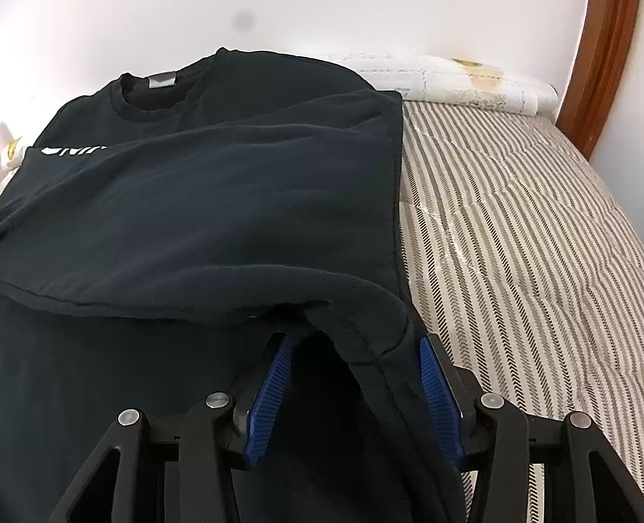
**Question:** I'd like the distance from the camera to pixel [206, 497]. Answer in centimetres. Just the number.
**Answer:** 4.6

**Question:** Is pixel [409, 362] more in the foreground than pixel [141, 122]?
**Answer:** Yes.

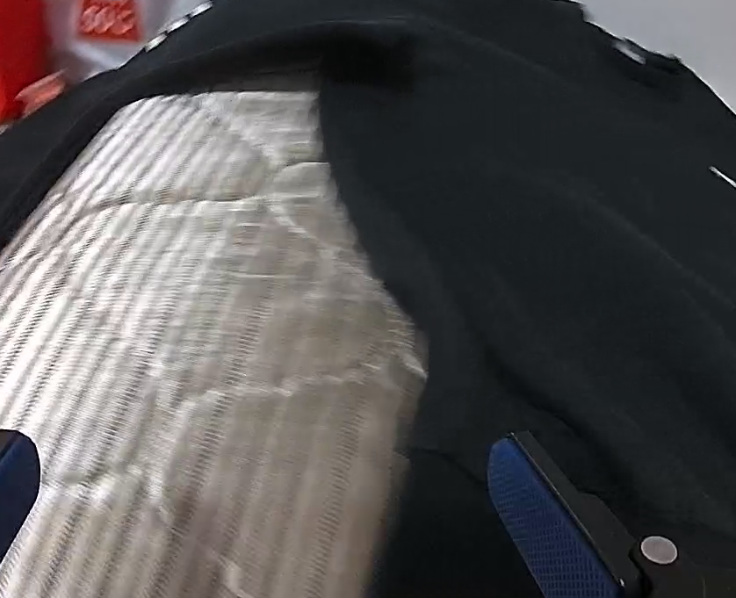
**Question:** I'd like the distance from the camera to pixel [108, 299]. Answer in centimetres. Just the number.
**Answer:** 19.5

**Question:** Is pixel [196, 116] more in the foreground than pixel [121, 206]?
**Answer:** No.

